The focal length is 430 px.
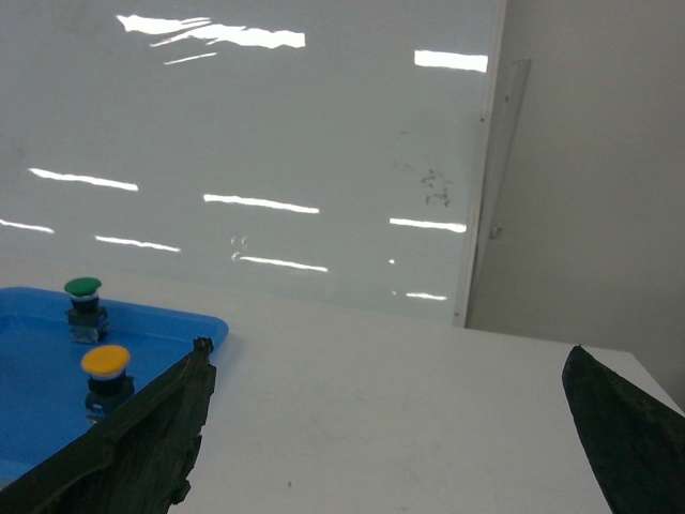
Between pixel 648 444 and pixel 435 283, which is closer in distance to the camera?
pixel 648 444

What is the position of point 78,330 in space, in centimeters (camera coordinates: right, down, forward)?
(-32.4, 7.8, 50.9)

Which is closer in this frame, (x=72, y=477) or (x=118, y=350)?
(x=72, y=477)

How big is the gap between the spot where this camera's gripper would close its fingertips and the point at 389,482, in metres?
0.339

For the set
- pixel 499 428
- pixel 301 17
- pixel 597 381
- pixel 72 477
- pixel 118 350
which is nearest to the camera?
pixel 72 477

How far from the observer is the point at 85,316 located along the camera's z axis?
1.653ft

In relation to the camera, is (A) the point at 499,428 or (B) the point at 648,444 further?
(A) the point at 499,428

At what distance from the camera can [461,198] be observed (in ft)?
2.278

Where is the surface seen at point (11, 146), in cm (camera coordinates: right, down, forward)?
(-58.9, -20.9, 73.9)

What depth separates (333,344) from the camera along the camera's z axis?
23.06 inches

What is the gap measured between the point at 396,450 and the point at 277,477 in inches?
4.74

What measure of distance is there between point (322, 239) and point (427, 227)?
17.2 cm

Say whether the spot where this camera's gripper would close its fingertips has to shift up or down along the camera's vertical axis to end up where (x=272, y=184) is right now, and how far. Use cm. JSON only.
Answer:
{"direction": "up", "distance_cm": 15.7}

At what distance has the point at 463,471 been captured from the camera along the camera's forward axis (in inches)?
16.12

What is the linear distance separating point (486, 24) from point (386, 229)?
0.363 m

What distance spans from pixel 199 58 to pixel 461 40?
0.428 m

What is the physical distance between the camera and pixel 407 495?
0.379 m

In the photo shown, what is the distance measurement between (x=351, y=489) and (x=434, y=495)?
0.245 feet

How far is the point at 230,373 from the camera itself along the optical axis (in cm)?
50.3

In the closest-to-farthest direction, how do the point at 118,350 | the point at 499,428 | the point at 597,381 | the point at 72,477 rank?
the point at 72,477 → the point at 597,381 → the point at 118,350 → the point at 499,428

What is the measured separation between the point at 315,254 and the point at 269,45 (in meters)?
0.349

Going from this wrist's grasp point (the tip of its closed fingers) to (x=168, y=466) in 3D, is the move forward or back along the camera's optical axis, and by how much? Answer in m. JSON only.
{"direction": "back", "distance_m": 0.021}

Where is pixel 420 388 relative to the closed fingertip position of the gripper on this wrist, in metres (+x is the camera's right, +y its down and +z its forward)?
(0.078, 0.127, 0.417)

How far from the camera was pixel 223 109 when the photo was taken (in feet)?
2.303

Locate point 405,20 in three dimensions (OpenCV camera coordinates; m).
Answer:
(0.090, -0.393, 0.678)

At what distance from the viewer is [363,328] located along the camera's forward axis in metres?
0.633

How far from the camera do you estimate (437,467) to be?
412 millimetres
